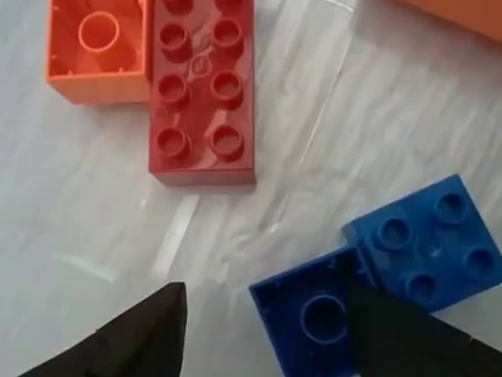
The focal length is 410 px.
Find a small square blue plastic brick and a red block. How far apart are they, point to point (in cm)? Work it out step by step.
Small square blue plastic brick: at (422, 237), depth: about 10.9 cm
Red block: at (202, 93), depth: about 12.2 cm
Difference across the image: about 7.3 cm
Depth difference = 12.2 - 10.9 = 1.3 cm
Straight-line distance = sqrt(difference across the image^2 + depth difference^2) = sqrt(7.3^2 + 1.3^2) = 7.4 cm
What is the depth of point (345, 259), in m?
0.114
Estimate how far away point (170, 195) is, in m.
0.144
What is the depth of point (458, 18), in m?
0.126
